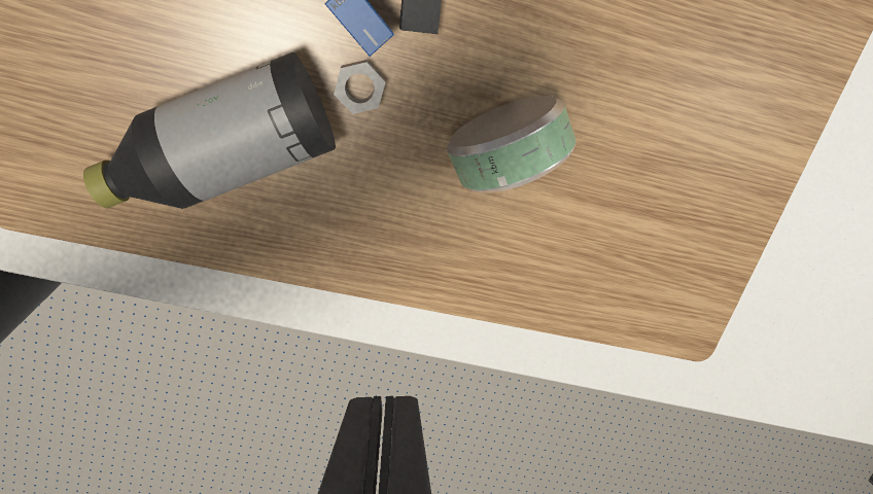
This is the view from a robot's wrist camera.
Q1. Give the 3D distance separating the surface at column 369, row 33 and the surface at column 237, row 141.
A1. Approximately 10.5 centimeters.

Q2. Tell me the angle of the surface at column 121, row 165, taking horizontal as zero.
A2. Approximately 43 degrees.

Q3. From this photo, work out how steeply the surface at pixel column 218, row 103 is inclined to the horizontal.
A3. Approximately 44 degrees.

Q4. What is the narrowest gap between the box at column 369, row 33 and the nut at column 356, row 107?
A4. Approximately 0.9 centimeters.

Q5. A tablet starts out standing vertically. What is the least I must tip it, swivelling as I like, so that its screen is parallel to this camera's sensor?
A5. Approximately 67 degrees.

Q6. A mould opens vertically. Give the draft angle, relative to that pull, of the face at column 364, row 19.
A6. Approximately 90 degrees.

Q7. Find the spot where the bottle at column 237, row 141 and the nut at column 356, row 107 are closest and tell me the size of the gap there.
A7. Approximately 1.2 centimeters.

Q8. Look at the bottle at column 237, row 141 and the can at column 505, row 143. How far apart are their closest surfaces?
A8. Approximately 7.7 centimeters.

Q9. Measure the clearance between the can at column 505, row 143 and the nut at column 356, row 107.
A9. Approximately 5.5 centimeters.

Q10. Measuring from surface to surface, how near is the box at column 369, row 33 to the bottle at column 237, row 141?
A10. Approximately 3.8 centimeters.

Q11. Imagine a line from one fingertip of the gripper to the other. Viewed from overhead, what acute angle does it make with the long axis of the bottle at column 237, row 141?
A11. Approximately 19 degrees.

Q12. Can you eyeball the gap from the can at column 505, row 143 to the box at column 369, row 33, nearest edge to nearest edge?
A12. Approximately 8.0 centimeters.

